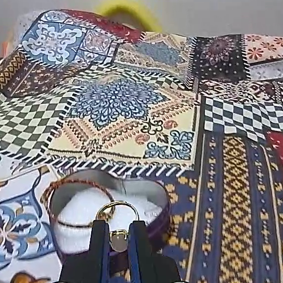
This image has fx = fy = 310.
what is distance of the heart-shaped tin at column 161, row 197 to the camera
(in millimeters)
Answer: About 242 millimeters
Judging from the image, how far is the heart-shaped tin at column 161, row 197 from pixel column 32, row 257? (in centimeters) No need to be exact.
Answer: About 12 centimeters
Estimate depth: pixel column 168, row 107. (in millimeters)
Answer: About 391 millimeters
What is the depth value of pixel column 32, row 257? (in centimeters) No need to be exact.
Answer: About 23 centimeters
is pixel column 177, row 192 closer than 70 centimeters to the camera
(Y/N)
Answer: Y
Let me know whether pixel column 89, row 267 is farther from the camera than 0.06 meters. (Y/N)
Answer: Y
